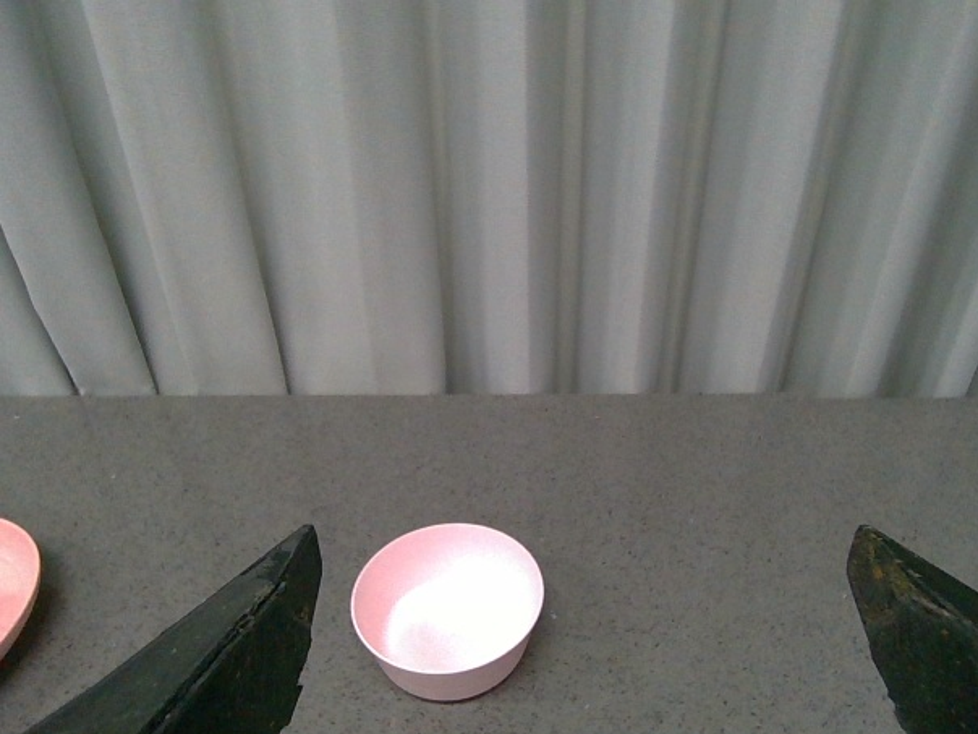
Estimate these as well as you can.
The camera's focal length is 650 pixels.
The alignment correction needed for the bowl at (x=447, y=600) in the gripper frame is 2.3 in to the left and 10.7 in down.
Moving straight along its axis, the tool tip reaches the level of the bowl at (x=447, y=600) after 9.3 in.
